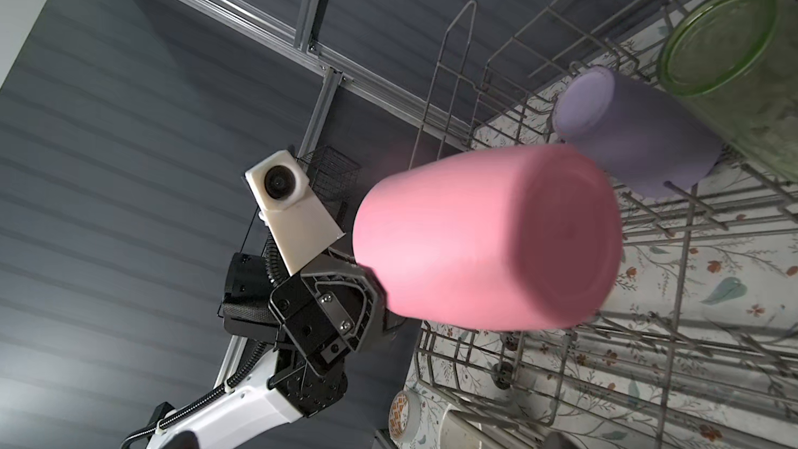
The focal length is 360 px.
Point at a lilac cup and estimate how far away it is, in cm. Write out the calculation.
Location: (627, 125)
Endpoints: (571, 83), (699, 180)
Apparent size = sqrt((699 - 571)**2 + (180 - 83)**2) = 161 px
Real size ~ 14.6 cm
Distance = focal length * real size / apparent size = 360 * 14.6 / 161 = 32.6 cm
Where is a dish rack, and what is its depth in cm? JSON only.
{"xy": [727, 382], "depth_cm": 30.2}
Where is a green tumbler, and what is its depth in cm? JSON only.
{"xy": [788, 84], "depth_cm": 20.6}
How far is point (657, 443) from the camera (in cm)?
30.4
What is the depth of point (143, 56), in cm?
75.4
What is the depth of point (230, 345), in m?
0.765
